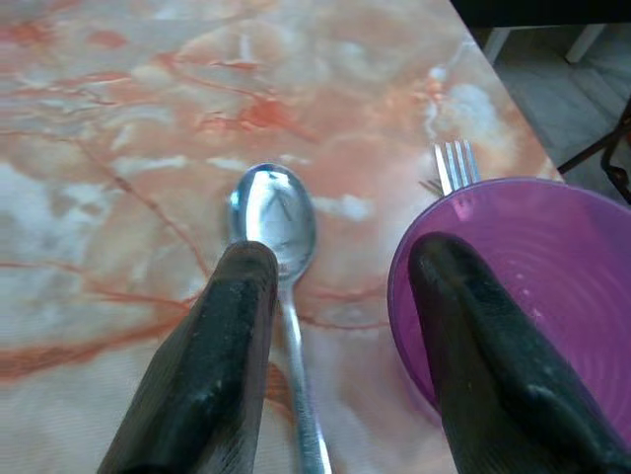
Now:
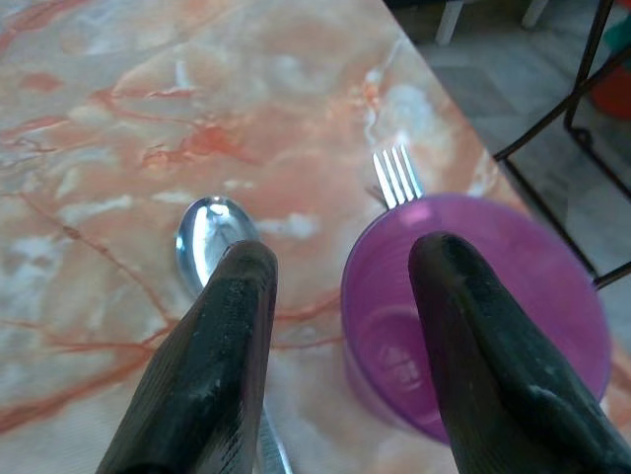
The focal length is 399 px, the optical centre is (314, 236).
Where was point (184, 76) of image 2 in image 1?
[248, 50]
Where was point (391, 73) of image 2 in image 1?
[456, 72]
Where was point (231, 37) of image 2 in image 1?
[297, 18]
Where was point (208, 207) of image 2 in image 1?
[269, 173]
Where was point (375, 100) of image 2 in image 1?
[437, 95]
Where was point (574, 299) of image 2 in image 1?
out of view
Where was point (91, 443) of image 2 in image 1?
[122, 395]
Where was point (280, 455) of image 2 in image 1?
[317, 435]
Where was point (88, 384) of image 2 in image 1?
[124, 335]
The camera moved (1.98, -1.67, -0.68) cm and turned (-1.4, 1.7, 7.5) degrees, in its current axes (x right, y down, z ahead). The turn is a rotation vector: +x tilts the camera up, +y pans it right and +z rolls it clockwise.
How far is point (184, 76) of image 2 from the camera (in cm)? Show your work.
Same point in image 1: (248, 50)
Lens distortion: small
With the camera's turn undone = (248, 50) rotated by (1.4, -1.7, -7.5) degrees = (210, 48)
Shift in y = 48 - 76 = -28 px
Pixels from centre = 48 - 236 = -188 px
Depth = (focal length × move down - pixels from centre × move ahead) / shift = (399 × (-1.67) - (-188) × (-0.68)) / (-28) = (-666.33 - 127.84) / (-28) = -794.17 / (-28) = 28.4 cm
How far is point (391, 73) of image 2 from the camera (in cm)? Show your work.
Same point in image 1: (456, 72)
Lens distortion: small
With the camera's turn undone = (456, 72) rotated by (1.4, -1.7, -7.5) degrees = (421, 46)
Shift in x = 421 - 391 = 30 px
Pixels from centre = 421 - 314 = 107 px
Depth = (focal length × move right - pixels from centre × move ahead) / shift = (399 × 1.98 - 107 × (-0.68)) / 30 = (790.02 - (-72.76)) / 30 = 862.78 / 30 = 28.8 cm
